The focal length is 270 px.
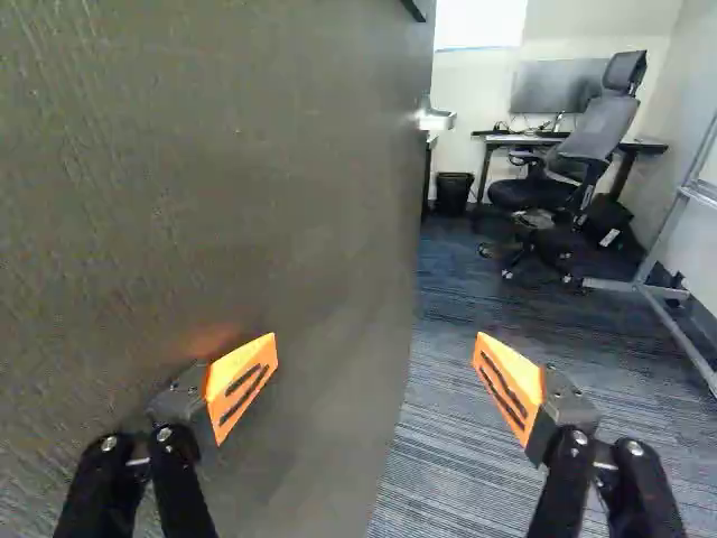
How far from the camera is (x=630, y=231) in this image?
211.3cm

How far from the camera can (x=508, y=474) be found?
2.781 ft

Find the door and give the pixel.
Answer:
[225, 168]

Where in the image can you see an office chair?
(571, 157)

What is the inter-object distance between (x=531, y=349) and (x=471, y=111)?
225.1cm

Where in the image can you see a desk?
(504,141)

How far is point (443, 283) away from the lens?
1775 millimetres

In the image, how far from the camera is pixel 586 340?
1.303 metres

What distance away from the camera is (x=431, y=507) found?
2.578 ft

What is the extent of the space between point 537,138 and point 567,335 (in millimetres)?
1640

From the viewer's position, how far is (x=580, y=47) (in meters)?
2.016

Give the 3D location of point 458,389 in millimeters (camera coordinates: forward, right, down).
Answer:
(1112, 377, 452)

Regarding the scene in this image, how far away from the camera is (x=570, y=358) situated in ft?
3.994

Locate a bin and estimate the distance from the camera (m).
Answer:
[454, 194], 2.676 m

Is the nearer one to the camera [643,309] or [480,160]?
[643,309]

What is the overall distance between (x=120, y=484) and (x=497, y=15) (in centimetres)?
317.8

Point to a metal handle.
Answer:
(436, 118)

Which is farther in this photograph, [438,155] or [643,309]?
[438,155]

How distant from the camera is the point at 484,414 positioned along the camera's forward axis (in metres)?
1.020

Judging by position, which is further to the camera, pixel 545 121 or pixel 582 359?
pixel 545 121

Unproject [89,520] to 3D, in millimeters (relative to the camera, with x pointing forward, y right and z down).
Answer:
(75, -85, 73)

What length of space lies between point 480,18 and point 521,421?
10.159 feet
